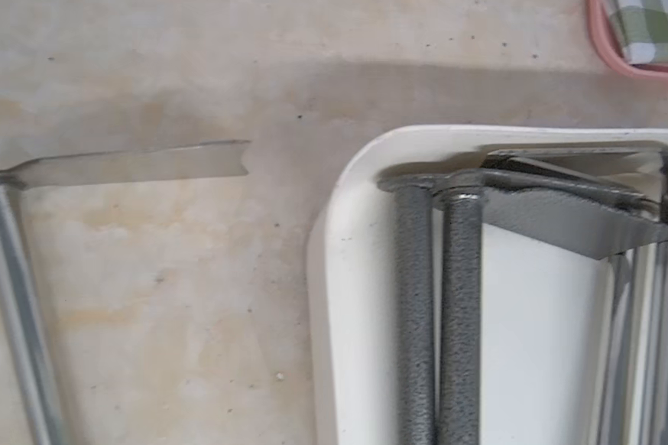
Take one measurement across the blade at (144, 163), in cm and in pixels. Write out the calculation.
Physical size ≈ 12.0 cm
Opposite edges: (12, 172), (241, 157)
Size in pixels = √((241 − 12)² + (172 − 157)²) = 229 px
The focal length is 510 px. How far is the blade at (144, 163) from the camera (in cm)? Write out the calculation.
Distance = focal length × physical size ÷ size in pixels = 510 × 12.0 ÷ 229 = 26.7 cm
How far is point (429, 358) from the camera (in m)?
0.257
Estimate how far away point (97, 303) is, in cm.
27.7
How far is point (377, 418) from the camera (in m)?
0.295
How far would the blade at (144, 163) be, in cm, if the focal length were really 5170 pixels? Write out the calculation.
Distance = focal length × physical size ÷ size in pixels = 5170 × 12.0 ÷ 229 = 270.9 cm
